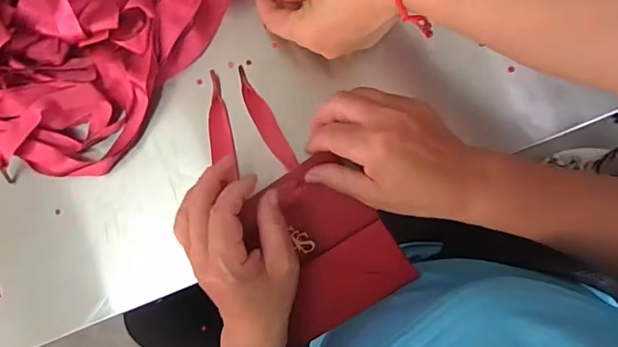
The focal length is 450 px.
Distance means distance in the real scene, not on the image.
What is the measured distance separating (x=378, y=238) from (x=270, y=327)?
0.378 ft

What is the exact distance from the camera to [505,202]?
311mm

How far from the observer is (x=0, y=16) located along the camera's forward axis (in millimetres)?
351

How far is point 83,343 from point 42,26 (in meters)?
1.218

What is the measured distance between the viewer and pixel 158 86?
1.304ft

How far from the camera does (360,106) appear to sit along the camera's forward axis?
333 mm

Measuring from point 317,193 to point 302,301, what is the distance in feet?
0.314

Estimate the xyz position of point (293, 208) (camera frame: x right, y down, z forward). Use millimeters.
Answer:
(-13, 28, 368)

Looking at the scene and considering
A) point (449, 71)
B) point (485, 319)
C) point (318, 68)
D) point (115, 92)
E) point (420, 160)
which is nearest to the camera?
point (485, 319)

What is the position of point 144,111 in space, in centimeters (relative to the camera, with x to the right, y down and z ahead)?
(-14.0, -5.3, 38.1)

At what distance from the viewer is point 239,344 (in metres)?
0.339

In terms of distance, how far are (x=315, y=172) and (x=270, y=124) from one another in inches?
2.49

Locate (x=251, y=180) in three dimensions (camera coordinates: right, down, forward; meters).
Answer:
(-0.042, 0.005, 0.327)

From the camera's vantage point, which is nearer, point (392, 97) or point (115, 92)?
point (392, 97)

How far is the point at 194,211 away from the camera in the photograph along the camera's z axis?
321 mm

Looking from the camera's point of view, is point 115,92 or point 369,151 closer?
point 369,151

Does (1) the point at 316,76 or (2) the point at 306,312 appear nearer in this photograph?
(2) the point at 306,312

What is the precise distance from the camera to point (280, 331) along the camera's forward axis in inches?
13.12

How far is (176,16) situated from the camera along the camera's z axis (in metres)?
0.367

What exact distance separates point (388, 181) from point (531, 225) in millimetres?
102

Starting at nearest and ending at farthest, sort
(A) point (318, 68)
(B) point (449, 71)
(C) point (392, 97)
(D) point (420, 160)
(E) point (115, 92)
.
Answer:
(D) point (420, 160)
(C) point (392, 97)
(E) point (115, 92)
(A) point (318, 68)
(B) point (449, 71)

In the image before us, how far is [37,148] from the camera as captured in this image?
0.389m

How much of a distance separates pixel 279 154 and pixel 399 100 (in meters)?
0.106
